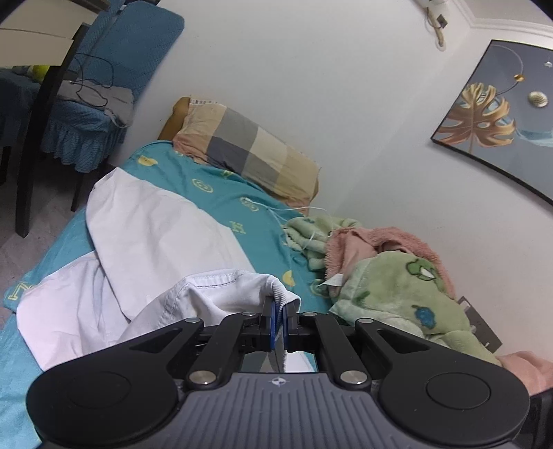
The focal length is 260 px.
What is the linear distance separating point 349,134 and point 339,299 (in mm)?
1092

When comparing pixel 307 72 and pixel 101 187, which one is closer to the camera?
pixel 101 187

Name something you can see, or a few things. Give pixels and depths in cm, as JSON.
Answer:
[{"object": "checked pillow", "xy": [252, 155], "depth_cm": 103.0}, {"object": "blue chair", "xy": [86, 133], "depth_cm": 67.2}]

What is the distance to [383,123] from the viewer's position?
4.443 ft

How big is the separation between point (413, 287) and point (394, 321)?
0.113 metres

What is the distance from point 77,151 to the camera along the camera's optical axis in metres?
0.694

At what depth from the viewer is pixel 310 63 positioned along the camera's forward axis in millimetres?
1093

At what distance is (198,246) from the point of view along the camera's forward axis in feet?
1.313

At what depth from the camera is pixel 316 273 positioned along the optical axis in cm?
80.0

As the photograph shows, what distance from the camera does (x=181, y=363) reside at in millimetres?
70

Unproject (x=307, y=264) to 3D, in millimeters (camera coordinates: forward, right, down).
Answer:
(832, 94, 76)

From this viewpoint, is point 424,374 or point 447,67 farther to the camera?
point 447,67

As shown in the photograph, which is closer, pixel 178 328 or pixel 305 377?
pixel 305 377

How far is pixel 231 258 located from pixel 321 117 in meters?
1.118

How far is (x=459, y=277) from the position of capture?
0.820 m

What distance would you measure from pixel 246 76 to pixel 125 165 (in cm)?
80.4

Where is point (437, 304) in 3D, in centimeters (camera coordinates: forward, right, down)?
(47.4, 34.6, 13.9)

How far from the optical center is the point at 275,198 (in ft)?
3.631
